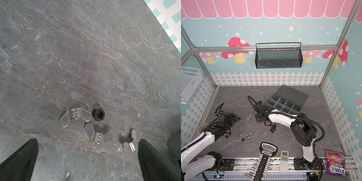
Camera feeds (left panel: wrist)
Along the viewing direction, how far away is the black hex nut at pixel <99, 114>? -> Around 20.0 centimeters
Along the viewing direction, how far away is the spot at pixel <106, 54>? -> Around 23.8 centimeters
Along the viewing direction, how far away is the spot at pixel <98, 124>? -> Around 20.0 centimeters
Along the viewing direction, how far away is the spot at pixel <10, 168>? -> Around 6.8 centimeters
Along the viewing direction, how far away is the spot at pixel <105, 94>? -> Around 21.8 centimeters
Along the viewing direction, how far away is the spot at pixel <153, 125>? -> Around 26.9 centimeters
